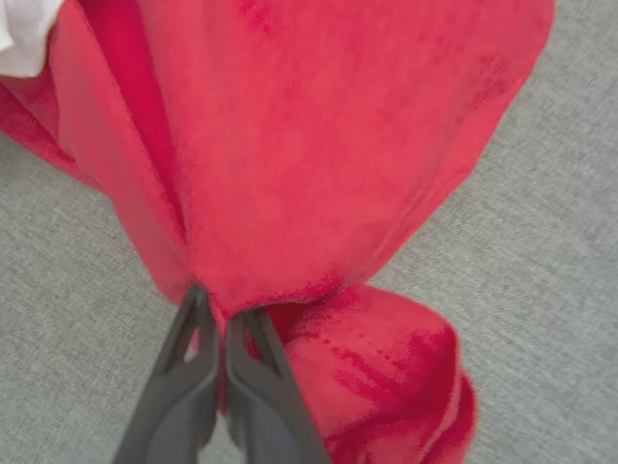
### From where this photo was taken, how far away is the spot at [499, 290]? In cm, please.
~17.2 centimetres

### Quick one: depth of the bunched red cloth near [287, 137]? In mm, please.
~154 millimetres

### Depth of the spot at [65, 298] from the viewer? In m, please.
~0.157 metres

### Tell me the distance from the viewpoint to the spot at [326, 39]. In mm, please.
~164 millimetres

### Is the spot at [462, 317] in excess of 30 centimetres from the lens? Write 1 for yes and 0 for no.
0

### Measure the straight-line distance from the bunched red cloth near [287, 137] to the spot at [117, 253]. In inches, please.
~2.6 inches

